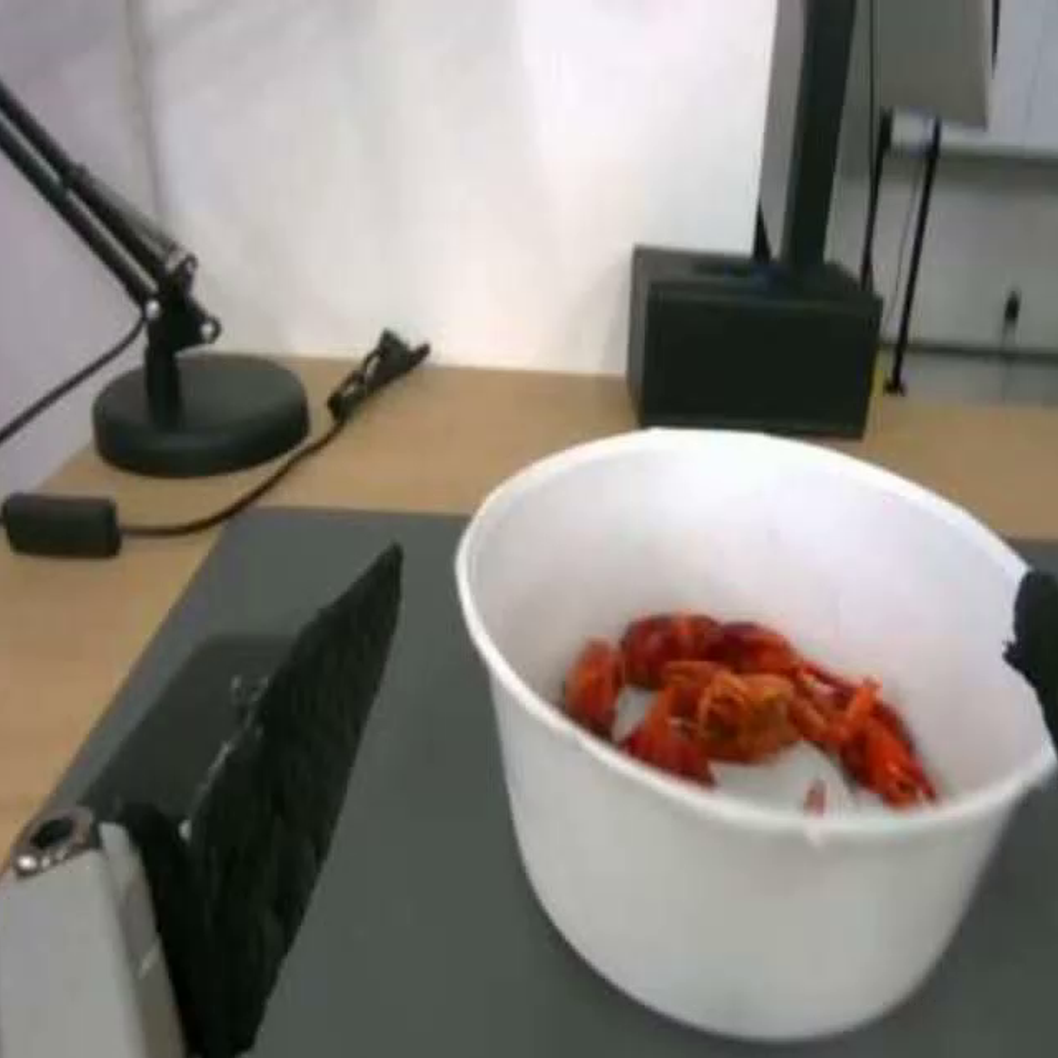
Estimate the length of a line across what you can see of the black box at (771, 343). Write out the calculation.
True size ~ 20.5 cm
Edges: (631, 334), (876, 350)
Size in the image = sqrt((876 - 631)**2 + (350 - 334)**2) = 246 px
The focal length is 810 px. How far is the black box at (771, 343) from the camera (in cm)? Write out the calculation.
Distance = focal length * true size / size in the image = 810 * 20.5 / 246 = 67.5 cm
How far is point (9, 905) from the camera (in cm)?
6.8
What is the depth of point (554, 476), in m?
0.373
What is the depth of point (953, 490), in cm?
64.3
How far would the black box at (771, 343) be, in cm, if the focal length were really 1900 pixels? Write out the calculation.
Distance = focal length * true size / size in the image = 1900 * 20.5 / 246 = 158.3 cm
